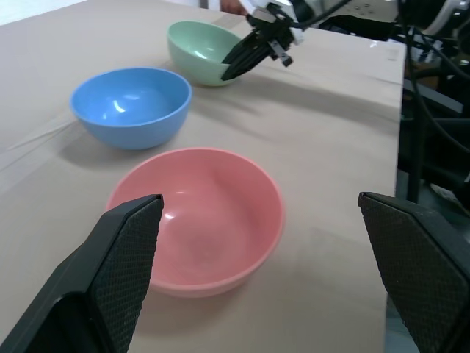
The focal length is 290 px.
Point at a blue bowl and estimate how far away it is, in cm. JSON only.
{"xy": [133, 108], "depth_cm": 38.6}
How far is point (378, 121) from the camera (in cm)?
40.9
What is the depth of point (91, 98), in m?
0.348
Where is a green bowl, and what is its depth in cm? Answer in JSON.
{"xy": [200, 45], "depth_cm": 48.8}
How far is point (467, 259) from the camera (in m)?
0.060
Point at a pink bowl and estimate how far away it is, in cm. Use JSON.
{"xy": [222, 220], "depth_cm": 26.8}
